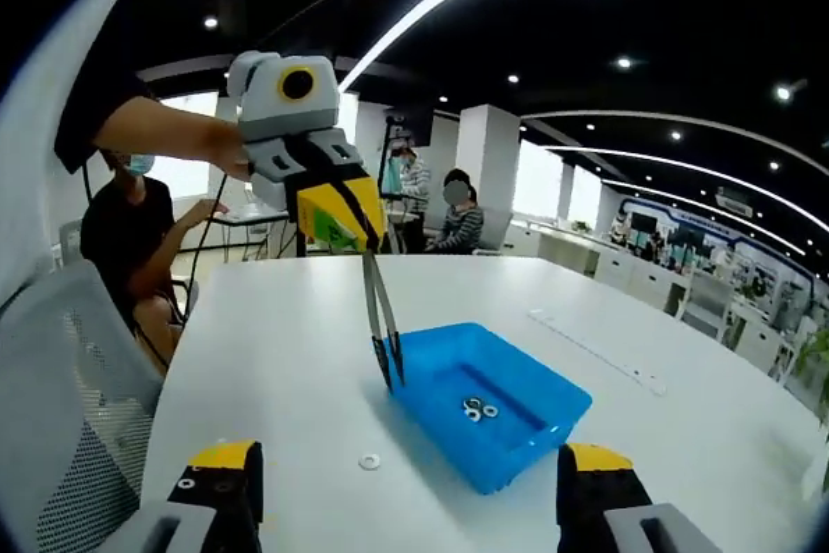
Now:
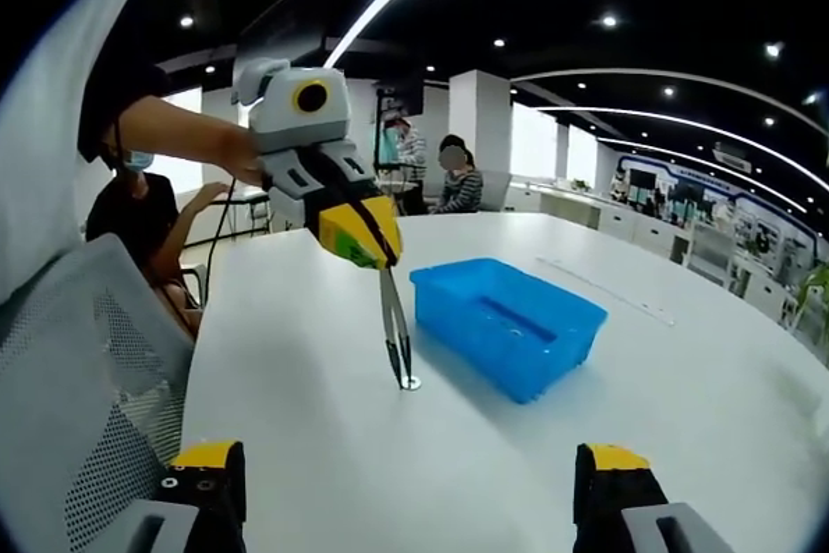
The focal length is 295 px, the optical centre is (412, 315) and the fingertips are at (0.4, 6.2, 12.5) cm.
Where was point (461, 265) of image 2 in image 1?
[442, 330]
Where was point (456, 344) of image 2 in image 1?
[424, 424]
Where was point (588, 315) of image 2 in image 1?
[572, 401]
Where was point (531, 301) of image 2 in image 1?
[512, 375]
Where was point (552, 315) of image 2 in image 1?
[533, 394]
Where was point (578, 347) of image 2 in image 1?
[556, 437]
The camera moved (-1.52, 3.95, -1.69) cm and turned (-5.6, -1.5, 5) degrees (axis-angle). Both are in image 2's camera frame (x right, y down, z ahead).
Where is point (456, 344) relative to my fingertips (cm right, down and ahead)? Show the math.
In image 1: (424, 424)
Lens distortion: too large to triangulate
Depth ≈ 25.9 cm
Right of the camera = (x − centre x) × depth ÷ focal length = (456 − 412) × 25.9 ÷ 295 = 3.9 cm
Down from the camera = (y − centre y) × depth ÷ focal length = (344 − 315) × 25.9 ÷ 295 = 2.5 cm
Offset = (right, down, depth) − fingertips = (3.9, 2.5, 25.9) − (0.4, 6.2, 12.5) = (3.5, -3.7, 13.4) cm
Between the fingers? no
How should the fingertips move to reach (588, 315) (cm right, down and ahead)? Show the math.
In image 1: (572, 401)
Lens distortion: too large to triangulate
Depth ≈ 24.4 cm
Right of the camera ≈ 16.7 cm
Down from the camera ≈ 0.0 cm
Offset = (right, down, depth) − fingertips = (16.7, 0.0, 24.4) − (0.4, 6.2, 12.5) = (16.3, -6.2, 11.9) cm
Between the fingers? no
